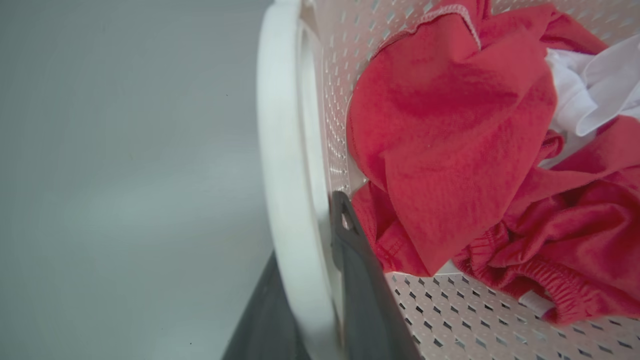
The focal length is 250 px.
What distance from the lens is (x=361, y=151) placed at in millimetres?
151

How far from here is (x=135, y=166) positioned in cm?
18.7

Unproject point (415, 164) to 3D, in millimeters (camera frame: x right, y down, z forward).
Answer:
(52, -14, 134)

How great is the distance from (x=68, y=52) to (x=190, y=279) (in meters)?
0.20

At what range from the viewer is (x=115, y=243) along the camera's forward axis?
7.35 inches

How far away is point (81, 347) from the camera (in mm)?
187

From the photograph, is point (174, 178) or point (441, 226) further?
point (174, 178)

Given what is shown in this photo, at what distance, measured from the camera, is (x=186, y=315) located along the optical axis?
0.20 meters

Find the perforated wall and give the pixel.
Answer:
[450,319]

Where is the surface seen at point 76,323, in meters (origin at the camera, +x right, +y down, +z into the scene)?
(-0.200, 0.111, 0.187)

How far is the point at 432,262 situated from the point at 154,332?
22.4cm

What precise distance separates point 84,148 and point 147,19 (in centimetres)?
11.2

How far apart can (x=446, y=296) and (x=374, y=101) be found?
5.56 inches

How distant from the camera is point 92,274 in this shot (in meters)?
0.19

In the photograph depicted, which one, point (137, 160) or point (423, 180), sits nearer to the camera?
point (423, 180)

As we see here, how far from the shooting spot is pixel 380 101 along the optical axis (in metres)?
0.15

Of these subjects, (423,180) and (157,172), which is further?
(157,172)

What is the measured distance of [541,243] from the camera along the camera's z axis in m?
0.15
